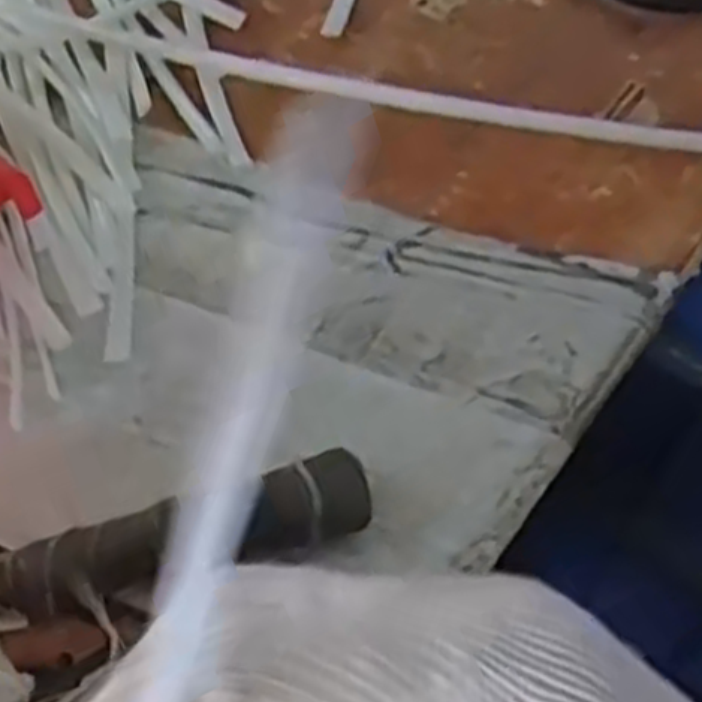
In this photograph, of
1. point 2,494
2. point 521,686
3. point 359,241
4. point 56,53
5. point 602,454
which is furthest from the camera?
point 602,454

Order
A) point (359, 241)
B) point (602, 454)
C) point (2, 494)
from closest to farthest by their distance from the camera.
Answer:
point (2, 494) < point (359, 241) < point (602, 454)

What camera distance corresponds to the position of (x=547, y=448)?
431 mm

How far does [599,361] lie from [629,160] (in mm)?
111

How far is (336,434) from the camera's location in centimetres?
42.3

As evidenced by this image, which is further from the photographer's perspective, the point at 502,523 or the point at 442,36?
the point at 442,36

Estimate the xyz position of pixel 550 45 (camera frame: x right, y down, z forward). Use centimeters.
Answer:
(9.6, -14.7, 56.5)

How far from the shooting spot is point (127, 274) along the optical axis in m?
0.459

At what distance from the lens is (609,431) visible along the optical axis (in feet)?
3.292

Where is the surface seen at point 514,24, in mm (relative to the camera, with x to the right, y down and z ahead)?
(79, -158, 569)

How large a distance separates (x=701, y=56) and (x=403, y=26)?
0.142 m

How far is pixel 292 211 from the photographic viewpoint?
0.487 m

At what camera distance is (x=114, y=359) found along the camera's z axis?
44.1cm

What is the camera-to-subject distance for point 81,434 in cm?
42.5

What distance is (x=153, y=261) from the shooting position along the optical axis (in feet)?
1.548

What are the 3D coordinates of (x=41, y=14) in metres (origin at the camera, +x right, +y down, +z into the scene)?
(-0.146, -0.158, 0.550)

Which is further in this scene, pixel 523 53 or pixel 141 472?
pixel 523 53

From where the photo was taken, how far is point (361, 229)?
484 mm

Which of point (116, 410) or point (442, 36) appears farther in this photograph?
point (442, 36)

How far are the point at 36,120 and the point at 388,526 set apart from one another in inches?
9.55

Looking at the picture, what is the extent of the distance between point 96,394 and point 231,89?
6.55 inches

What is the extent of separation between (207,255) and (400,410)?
0.352 feet

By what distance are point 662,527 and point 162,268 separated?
2.248 ft
